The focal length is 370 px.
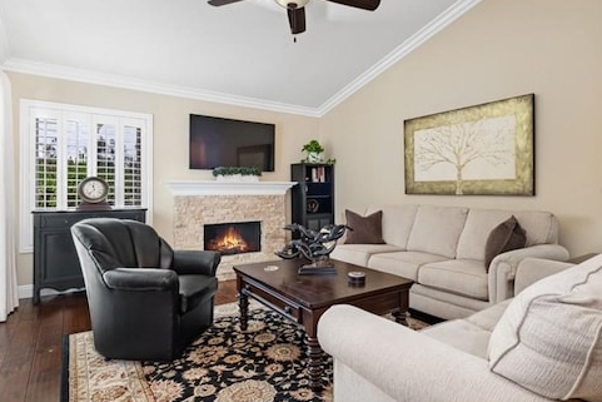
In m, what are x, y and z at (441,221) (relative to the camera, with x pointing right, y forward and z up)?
(1.43, 3.67, -0.20)

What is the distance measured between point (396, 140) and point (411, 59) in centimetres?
97

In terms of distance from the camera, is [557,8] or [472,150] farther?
[472,150]

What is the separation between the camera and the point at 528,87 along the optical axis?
3.20 meters

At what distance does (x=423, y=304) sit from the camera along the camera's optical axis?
3.02 meters

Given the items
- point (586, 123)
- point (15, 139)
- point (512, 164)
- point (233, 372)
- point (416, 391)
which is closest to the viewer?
point (416, 391)

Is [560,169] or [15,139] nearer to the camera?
[560,169]

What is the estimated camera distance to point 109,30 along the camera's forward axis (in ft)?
12.0

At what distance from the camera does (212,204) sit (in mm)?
4933

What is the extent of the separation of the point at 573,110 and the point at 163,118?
4395 mm

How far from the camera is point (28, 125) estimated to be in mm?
4120

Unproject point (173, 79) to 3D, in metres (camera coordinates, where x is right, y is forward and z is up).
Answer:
(-1.51, 4.64, 1.46)

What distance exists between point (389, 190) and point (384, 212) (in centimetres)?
48

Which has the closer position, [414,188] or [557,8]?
[557,8]

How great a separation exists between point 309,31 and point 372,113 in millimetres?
1451

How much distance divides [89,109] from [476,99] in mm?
4190

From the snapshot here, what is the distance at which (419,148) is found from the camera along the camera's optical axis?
13.8 ft

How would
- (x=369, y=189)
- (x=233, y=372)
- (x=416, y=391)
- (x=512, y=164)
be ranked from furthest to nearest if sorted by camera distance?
(x=369, y=189)
(x=512, y=164)
(x=233, y=372)
(x=416, y=391)

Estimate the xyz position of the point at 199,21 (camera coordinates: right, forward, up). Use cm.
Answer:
(-94, 363, 169)

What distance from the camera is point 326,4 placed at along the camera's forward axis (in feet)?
11.5

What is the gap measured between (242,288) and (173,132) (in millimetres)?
2733

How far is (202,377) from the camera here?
7.39 feet

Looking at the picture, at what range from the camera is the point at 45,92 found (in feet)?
13.8
